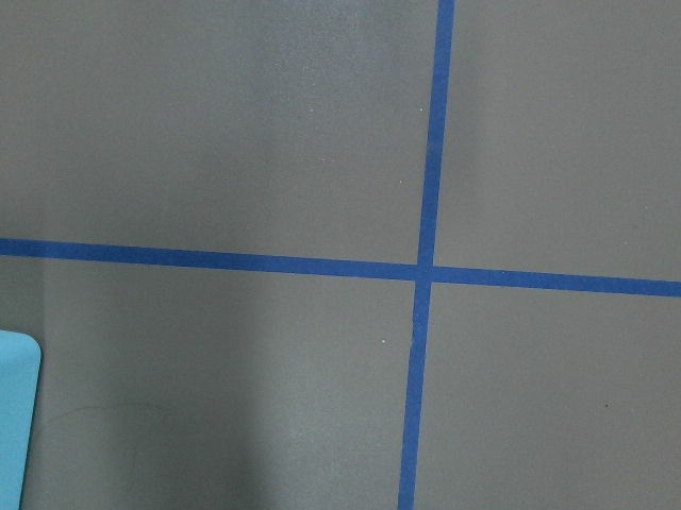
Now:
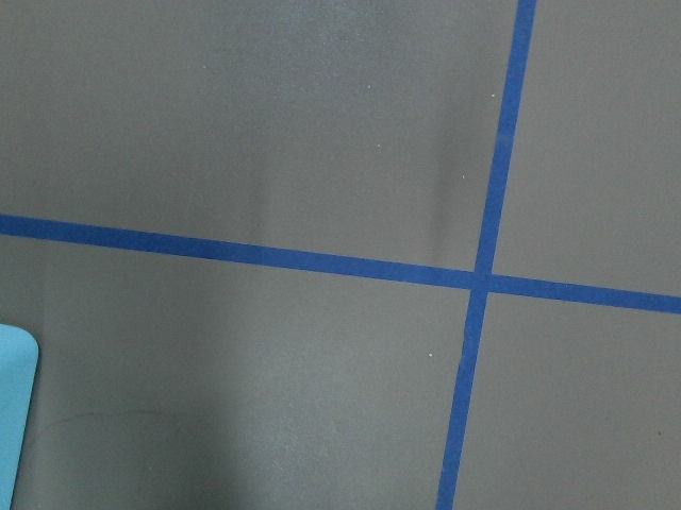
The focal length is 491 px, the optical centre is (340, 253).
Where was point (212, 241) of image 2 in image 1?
[185, 251]
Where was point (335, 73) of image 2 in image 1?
[282, 101]
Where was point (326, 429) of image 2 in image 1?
[295, 413]
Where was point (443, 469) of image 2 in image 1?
[404, 445]
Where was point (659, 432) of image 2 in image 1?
[604, 404]
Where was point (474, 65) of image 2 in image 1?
[402, 85]
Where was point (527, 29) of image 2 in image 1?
[446, 51]
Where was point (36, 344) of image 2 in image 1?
[38, 347]
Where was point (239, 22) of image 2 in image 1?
[198, 65]
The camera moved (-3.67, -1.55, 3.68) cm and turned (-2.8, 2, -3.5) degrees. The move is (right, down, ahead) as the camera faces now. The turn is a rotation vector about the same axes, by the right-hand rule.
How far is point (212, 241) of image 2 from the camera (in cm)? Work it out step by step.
Match in image 1: (185, 251)
Lens distortion: small
Corrected for the turn = (185, 251) rotated by (2.8, -2, 3.5) degrees = (167, 217)
Disparity in x = 167 − 212 = -45 px
Pixels from centre = 167 − 340 = -173 px
Depth = (focal length × move right − pixels from centre × move ahead) / disparity = (491 × (-3.67) − (-173) × 3.68) / (-45) = (-1801.97 − (-636.64)) / (-45) = -1165.33 / (-45) = 25.9 cm
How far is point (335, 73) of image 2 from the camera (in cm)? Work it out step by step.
Match in image 1: (282, 101)
Lens distortion: small
Corrected for the turn = (282, 101) rotated by (2.8, -2, 3.5) degrees = (274, 70)
Disparity in x = 274 − 335 = -61 px
Pixels from centre = 274 − 340 = -66 px
Depth = (focal length × move right − pixels from centre × move ahead) / disparity = (491 × (-3.67) − (-66) × 3.68) / (-61) = (-1801.97 − (-242.88)) / (-61) = -1559.09 / (-61) = 25.6 cm
